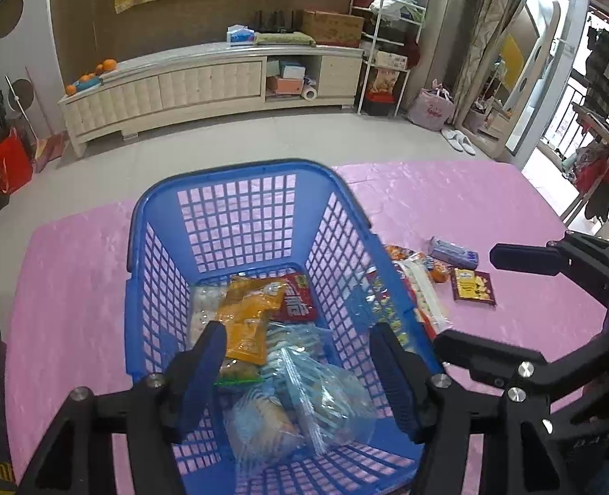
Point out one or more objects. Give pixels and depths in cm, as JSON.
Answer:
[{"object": "orange snack packet", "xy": [247, 318], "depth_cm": 22.9}, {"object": "blue basket", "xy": [220, 176], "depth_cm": 22.6}, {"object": "red-labelled packet", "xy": [297, 304], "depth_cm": 28.9}]

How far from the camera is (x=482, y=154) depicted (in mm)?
1584

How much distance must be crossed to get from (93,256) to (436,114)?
193.0 centimetres

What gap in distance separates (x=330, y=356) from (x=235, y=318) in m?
0.103

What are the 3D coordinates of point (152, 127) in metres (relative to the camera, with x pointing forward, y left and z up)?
(1.226, 0.814, 0.653)

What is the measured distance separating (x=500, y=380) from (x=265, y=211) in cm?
24.0

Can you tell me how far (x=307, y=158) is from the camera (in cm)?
123.5

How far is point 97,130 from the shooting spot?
1084 millimetres

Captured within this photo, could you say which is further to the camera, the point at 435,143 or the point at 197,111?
the point at 435,143

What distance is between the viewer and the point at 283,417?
0.172m

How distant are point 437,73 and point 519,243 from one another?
1665 mm

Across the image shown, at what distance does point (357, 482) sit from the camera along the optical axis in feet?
0.371

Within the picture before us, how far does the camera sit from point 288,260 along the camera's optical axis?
0.326m

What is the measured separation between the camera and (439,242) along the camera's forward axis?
35.2cm

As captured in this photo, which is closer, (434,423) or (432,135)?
(434,423)

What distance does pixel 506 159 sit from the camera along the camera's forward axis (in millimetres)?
1527

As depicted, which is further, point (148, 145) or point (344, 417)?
point (148, 145)

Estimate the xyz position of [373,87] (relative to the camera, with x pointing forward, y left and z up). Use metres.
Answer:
(1.476, -0.435, 0.988)
